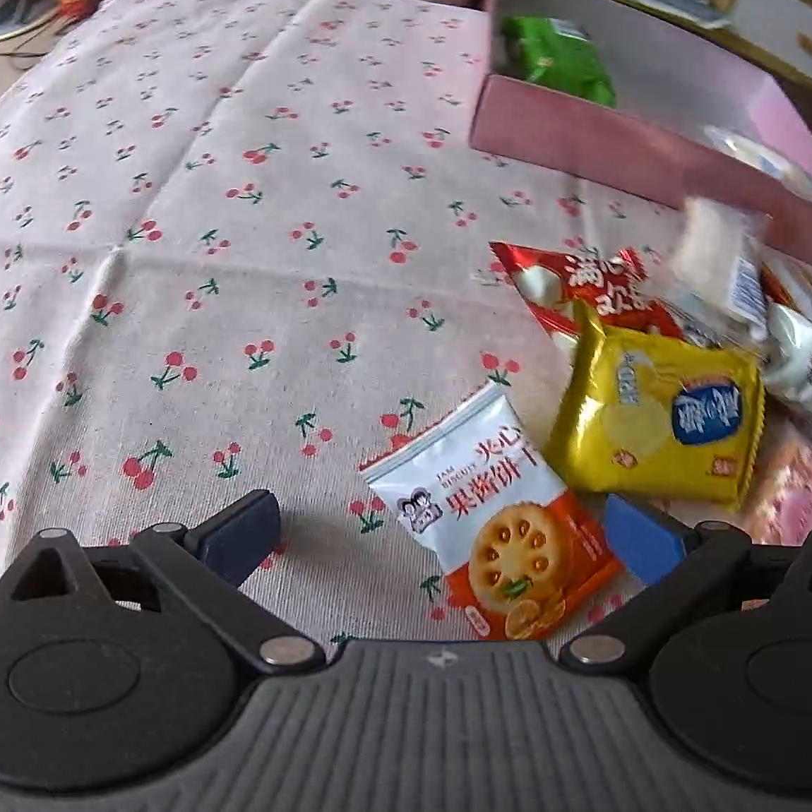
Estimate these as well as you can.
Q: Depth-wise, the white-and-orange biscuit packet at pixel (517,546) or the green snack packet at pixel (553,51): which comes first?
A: white-and-orange biscuit packet
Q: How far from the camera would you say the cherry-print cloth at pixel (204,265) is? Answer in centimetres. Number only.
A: 18.8
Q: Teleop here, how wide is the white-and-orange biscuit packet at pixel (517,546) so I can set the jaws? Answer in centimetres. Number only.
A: 4.1
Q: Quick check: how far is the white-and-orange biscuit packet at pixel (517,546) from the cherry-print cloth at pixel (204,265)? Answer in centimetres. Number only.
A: 15.3
